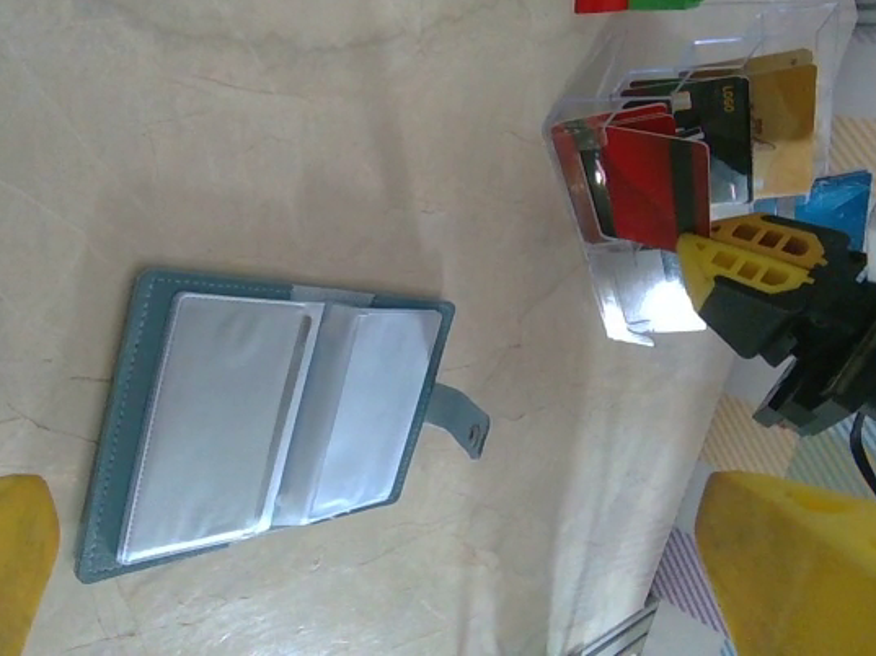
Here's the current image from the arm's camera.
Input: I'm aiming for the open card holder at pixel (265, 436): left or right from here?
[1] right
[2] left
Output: 2
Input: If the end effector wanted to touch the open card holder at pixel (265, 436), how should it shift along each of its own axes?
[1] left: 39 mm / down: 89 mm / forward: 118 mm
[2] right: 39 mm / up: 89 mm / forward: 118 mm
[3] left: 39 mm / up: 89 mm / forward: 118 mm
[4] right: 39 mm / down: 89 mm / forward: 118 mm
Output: 1
